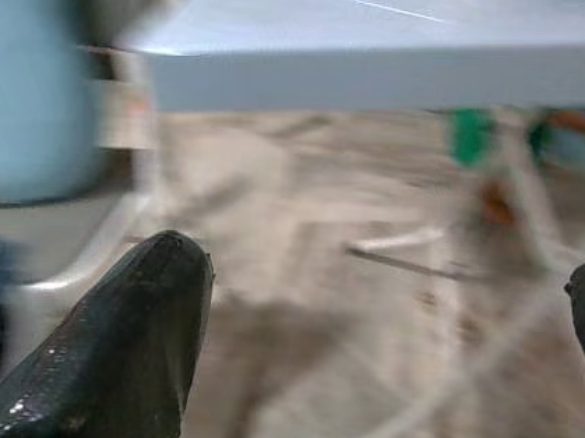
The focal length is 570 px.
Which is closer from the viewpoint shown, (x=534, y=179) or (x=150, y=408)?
(x=150, y=408)

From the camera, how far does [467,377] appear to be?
0.764 metres

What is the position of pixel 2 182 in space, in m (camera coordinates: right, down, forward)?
(-0.399, -0.049, 0.826)

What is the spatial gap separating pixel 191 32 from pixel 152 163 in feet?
1.611

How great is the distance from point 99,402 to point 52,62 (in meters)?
0.834

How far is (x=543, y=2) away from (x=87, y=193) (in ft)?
2.203

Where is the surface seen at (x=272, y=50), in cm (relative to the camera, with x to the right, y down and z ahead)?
(-1.1, -10.3, 35.9)

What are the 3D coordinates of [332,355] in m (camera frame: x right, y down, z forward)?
(0.076, 0.256, 1.045)

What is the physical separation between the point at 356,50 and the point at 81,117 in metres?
0.579

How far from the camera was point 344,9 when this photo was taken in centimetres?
38.7

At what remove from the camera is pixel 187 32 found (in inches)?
14.92

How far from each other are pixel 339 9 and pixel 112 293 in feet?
1.149

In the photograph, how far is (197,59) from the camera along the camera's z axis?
1.219 feet

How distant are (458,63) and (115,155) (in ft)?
2.212

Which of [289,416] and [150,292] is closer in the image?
[150,292]

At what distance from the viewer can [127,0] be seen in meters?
0.824

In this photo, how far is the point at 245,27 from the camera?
37.9 cm

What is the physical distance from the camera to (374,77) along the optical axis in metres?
0.359

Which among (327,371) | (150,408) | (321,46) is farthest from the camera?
(327,371)

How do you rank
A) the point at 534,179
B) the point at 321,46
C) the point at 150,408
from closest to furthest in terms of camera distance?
the point at 150,408, the point at 321,46, the point at 534,179

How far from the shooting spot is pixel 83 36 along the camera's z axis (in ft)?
2.766

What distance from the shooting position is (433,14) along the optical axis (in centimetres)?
36.6

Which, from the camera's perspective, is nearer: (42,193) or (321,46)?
(321,46)
